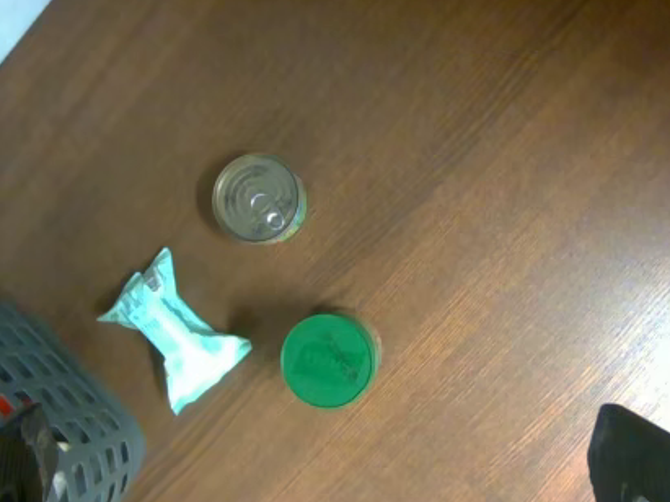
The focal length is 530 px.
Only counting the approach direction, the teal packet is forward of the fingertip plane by 11 inches.
